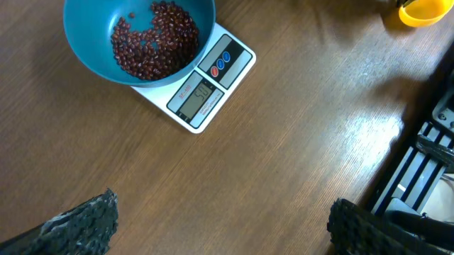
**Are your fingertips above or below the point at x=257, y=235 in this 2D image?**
above

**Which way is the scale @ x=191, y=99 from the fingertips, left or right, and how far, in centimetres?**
left: 5.1 centimetres

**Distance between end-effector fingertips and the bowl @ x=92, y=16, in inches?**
12.2 inches

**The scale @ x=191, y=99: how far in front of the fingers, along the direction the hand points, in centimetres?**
24.2 centimetres

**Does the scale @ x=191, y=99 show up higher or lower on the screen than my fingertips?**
higher

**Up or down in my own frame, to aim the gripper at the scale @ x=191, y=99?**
down

